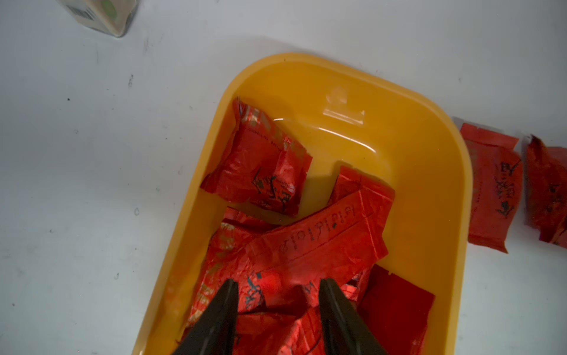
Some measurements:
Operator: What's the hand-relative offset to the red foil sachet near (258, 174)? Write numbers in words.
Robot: left by one centimetre, up by three centimetres, forward by five centimetres
